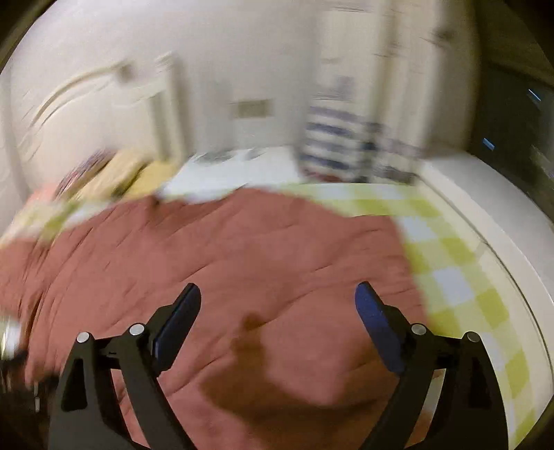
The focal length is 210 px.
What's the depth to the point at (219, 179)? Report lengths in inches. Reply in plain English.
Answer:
The z-distance from the camera to the point at (219, 179) is 29.1 inches.
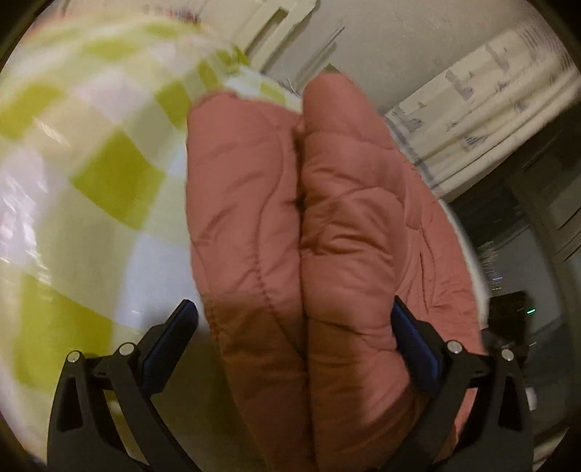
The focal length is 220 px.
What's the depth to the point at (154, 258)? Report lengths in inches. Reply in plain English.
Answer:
The z-distance from the camera to the point at (154, 258) is 5.0 inches.
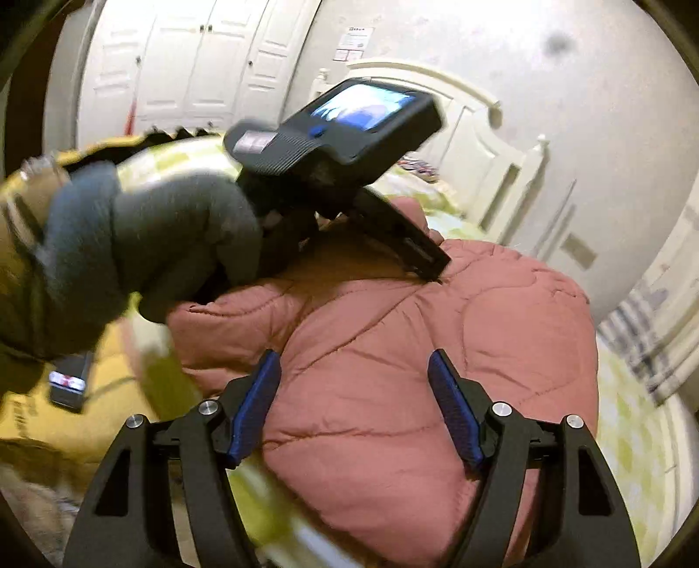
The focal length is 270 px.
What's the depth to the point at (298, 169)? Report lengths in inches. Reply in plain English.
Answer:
The z-distance from the camera to the point at (298, 169) is 4.1 inches.
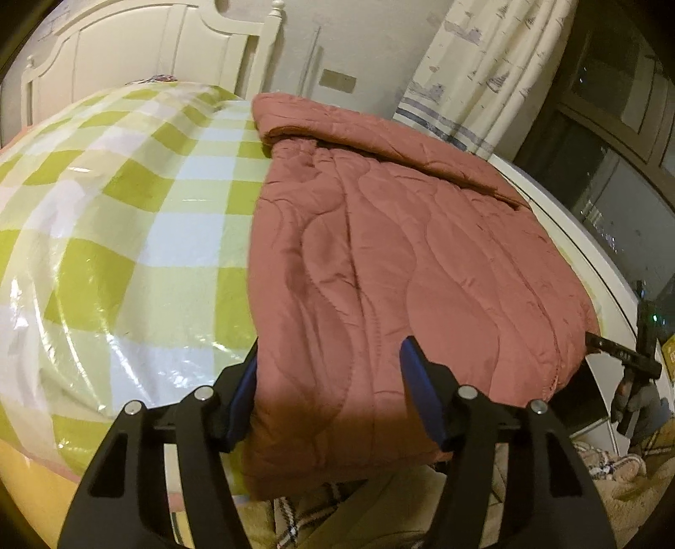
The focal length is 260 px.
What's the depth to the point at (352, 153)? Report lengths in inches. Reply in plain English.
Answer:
The z-distance from the camera to the point at (352, 153) is 11.3 inches.
